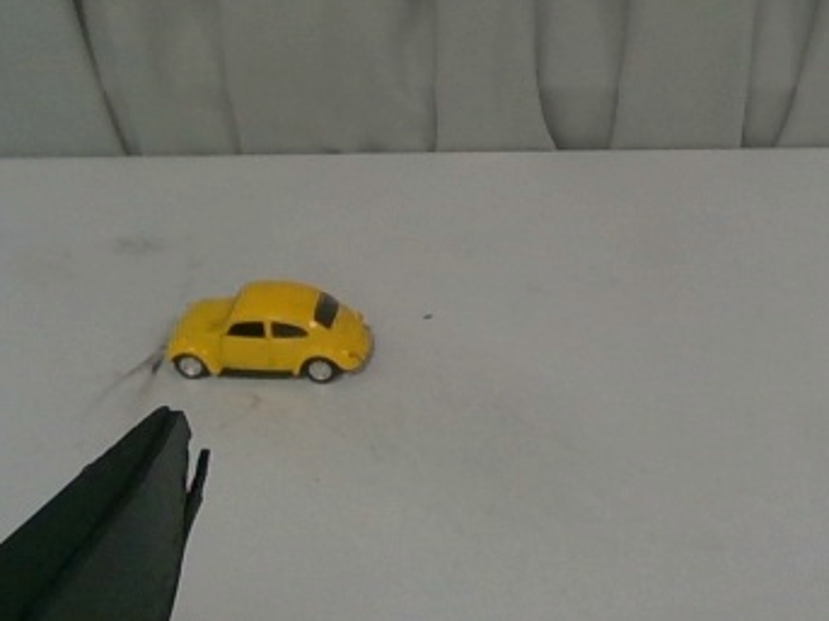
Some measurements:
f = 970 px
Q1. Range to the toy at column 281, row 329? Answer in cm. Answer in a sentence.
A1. From the viewpoint of this photo, the toy at column 281, row 329 is 45.9 cm away.

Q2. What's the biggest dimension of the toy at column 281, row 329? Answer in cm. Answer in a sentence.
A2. The longest measurement of the toy at column 281, row 329 is around 9.7 cm.

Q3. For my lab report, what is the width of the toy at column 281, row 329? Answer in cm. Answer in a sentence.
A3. A gripper closing on the toy at column 281, row 329 needs an opening of about 4.6 cm.

